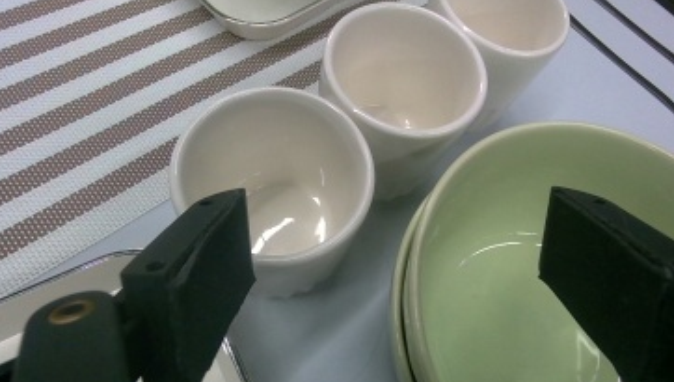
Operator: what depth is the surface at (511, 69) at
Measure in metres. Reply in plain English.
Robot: The distance between the lens and the surface at (511, 69) is 0.168 metres.
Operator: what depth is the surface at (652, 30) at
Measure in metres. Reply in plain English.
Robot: The distance between the lens and the surface at (652, 30) is 0.284 metres.
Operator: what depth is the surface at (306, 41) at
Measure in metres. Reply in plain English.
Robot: The distance between the lens and the surface at (306, 41) is 0.236 metres.
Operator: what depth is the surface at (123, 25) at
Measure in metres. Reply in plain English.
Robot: The distance between the lens and the surface at (123, 25) is 0.224 metres.
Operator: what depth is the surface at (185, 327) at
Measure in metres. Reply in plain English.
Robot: The distance between the lens and the surface at (185, 327) is 0.069 metres.
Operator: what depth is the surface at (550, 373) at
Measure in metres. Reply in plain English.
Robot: The distance between the lens and the surface at (550, 373) is 0.155 metres.
